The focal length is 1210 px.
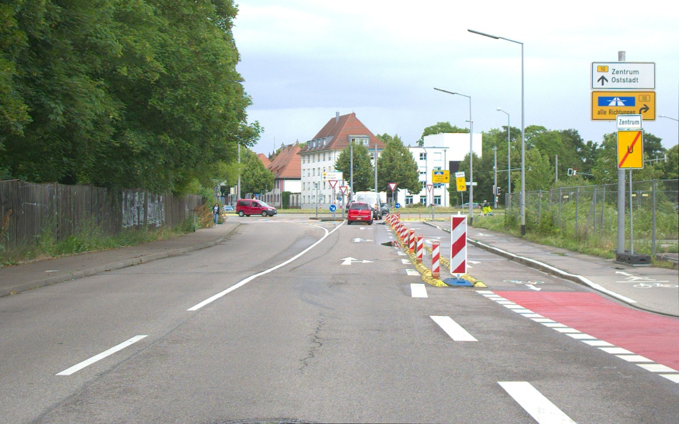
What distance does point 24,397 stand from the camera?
893 centimetres

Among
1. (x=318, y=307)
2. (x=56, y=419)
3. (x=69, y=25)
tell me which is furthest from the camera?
(x=69, y=25)

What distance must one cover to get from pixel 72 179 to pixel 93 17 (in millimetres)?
15401

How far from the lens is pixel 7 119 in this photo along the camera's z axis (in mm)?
21410

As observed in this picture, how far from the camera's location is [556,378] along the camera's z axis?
10093 millimetres

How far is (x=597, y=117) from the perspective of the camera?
29.8m

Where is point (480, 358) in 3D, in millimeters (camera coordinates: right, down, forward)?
(1343, 1407, 11360)

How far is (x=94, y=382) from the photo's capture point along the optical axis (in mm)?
9627

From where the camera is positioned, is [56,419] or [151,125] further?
[151,125]

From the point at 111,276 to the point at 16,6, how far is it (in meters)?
5.85

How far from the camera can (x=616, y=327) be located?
14519 mm

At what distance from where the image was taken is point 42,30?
75.6ft

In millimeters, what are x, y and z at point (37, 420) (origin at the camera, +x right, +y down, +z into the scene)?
(-1971, 1392, 7962)

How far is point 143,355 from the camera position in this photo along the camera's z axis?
1120 cm

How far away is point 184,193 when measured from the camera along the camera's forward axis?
58.7m

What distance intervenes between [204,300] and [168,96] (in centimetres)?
2071

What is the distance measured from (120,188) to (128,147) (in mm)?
3239

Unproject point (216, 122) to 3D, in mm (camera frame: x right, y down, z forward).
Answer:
(-3932, -2759, 39611)

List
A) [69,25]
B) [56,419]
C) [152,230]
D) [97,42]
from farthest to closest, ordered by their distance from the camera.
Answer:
1. [152,230]
2. [97,42]
3. [69,25]
4. [56,419]

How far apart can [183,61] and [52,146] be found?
5.41m

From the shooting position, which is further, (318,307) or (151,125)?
(151,125)

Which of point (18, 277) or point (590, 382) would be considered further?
point (18, 277)

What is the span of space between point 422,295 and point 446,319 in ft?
11.8
